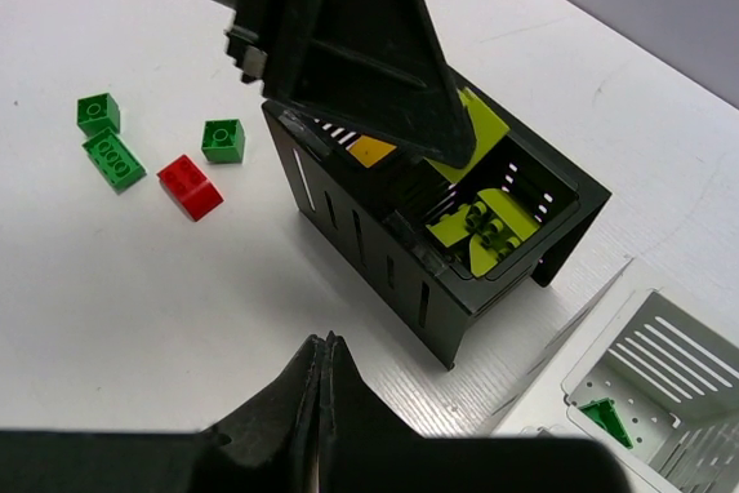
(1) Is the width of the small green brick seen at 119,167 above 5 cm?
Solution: Nope
